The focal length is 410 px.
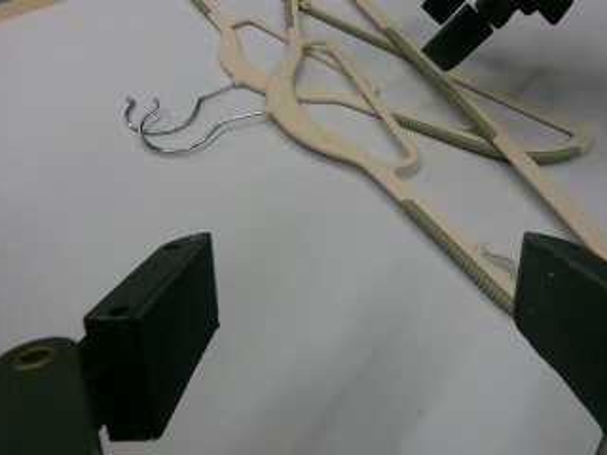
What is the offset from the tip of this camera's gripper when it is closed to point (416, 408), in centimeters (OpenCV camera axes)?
(2.6, 6.3, 4.5)

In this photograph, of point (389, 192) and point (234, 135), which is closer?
point (389, 192)

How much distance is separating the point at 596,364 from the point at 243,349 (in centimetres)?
13.3

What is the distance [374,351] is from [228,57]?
251 mm

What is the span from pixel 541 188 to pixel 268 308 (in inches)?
6.57

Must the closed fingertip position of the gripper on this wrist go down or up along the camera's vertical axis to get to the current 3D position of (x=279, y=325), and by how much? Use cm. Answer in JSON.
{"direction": "down", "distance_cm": 3.5}

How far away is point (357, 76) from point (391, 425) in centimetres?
23.8

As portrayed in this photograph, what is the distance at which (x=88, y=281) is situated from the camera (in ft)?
0.648

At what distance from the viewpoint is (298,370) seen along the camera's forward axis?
16.8 centimetres

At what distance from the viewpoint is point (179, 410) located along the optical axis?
0.160 m

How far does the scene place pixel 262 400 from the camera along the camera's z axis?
0.161m

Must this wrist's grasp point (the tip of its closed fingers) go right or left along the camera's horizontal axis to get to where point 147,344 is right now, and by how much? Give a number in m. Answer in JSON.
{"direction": "left", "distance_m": 0.044}

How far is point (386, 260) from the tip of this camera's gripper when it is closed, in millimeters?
92

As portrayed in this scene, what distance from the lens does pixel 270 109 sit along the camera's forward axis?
0.273 m

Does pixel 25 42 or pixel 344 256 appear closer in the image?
pixel 344 256

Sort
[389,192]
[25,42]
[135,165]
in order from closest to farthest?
[389,192] < [135,165] < [25,42]

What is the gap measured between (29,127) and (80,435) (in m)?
0.280

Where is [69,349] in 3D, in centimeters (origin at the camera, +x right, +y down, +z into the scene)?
(-3.6, 1.9, 6.6)

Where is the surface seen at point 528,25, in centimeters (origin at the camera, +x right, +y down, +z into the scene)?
(20.7, -18.6, 36.2)

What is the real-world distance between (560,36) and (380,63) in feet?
0.576

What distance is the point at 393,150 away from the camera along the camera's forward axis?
0.254 meters

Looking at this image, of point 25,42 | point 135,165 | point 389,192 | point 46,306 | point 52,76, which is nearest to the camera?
point 46,306

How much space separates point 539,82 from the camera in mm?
302

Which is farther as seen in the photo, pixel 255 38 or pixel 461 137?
pixel 255 38

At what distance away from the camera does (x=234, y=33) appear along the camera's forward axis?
13.60 inches

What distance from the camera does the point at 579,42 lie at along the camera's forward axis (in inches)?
13.45

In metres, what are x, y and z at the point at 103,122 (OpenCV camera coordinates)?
(-0.128, -0.068, 0.275)
